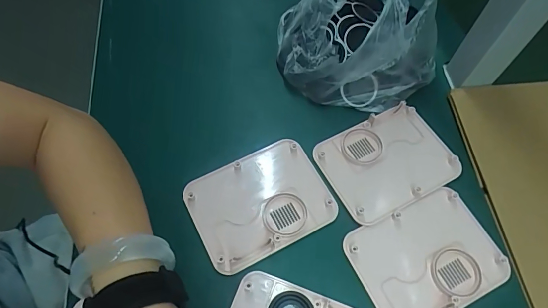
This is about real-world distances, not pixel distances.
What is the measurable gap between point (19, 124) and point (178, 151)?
1.507 ft

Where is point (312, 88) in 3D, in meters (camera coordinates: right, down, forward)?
(0.042, -0.071, 0.408)

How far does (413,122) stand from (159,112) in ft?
1.622

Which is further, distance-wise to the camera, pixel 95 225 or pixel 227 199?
pixel 227 199

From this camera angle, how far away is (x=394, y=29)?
1.138 feet

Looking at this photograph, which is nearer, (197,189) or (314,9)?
(197,189)

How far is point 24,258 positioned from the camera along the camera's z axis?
0.446 meters

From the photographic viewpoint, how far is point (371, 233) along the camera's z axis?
347 mm

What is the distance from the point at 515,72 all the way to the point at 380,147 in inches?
6.72

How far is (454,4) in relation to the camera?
37.9 centimetres

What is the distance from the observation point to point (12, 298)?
41.6 cm

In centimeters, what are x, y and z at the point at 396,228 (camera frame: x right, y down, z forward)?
(11.3, 6.9, 34.9)

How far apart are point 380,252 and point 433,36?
0.231 meters

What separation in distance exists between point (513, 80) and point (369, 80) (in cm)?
16.8

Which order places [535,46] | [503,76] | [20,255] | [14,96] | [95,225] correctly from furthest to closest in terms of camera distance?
[20,255] → [503,76] → [535,46] → [14,96] → [95,225]

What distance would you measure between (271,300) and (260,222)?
2.74 inches

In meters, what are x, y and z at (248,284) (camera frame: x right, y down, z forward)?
(-0.021, 0.110, 0.319)

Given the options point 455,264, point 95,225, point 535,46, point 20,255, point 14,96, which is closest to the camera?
point 95,225

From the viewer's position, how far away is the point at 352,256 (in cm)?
33.6

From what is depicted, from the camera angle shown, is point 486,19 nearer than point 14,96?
No

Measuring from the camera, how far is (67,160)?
0.921 feet

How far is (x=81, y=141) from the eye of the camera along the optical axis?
0.304m

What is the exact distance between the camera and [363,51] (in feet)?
1.181
